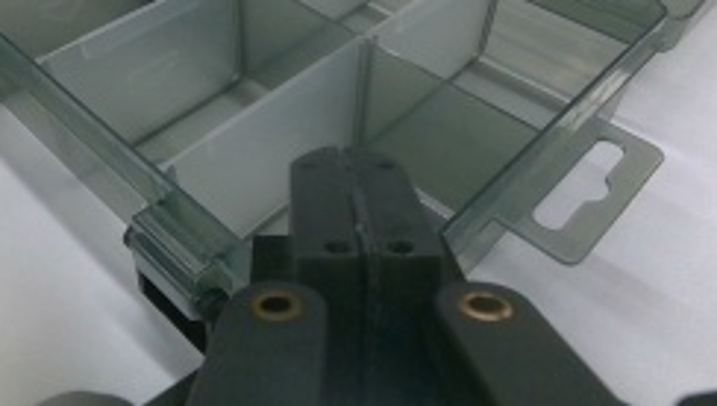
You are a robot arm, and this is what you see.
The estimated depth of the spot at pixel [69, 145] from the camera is 149 millimeters.
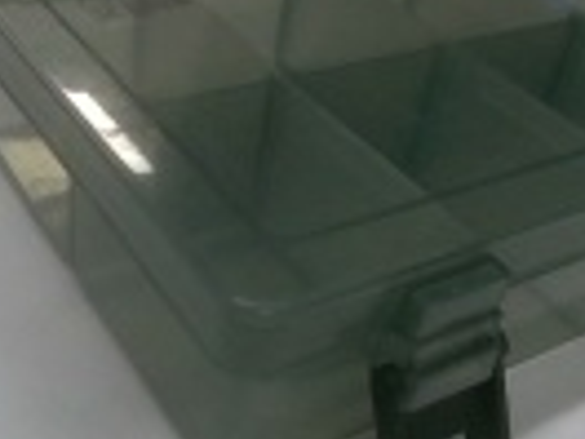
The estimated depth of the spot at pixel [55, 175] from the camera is 200 millimeters.
